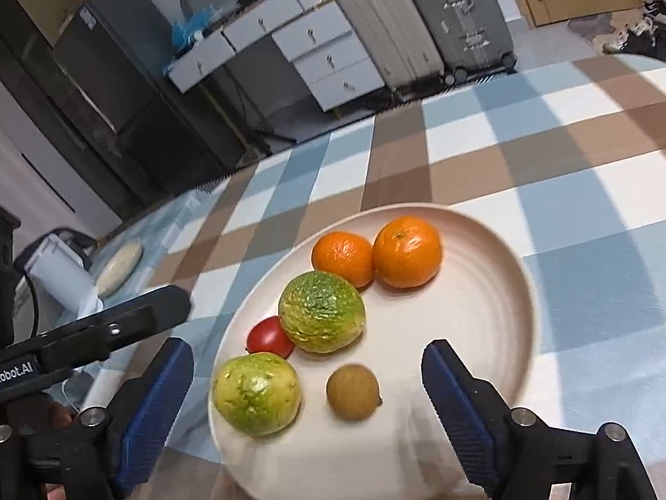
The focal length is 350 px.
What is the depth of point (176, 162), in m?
2.109
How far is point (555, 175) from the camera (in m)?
0.205
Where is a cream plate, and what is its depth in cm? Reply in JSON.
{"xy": [493, 294], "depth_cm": 17.3}
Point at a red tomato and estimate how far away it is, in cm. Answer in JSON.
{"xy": [269, 338], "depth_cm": 22.1}
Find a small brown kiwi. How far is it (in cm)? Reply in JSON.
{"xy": [353, 393], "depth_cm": 16.3}
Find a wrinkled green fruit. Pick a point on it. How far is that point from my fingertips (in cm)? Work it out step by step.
Where the fingertips would meet: at (310, 352), depth ≈ 12.9 cm
Wrinkled green fruit: at (321, 312), depth ≈ 18.8 cm
Forward = object depth - fingertip depth = 18.8 - 12.9 = 5.9 cm
Right of the fingertips ≈ 0.7 cm
Down from the fingertips ≈ -0.6 cm
Total distance = √(forward² + right² + down²) = √(5.9² + 0.7² + (-0.6)²) = 6.0 cm
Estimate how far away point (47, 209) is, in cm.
260.8
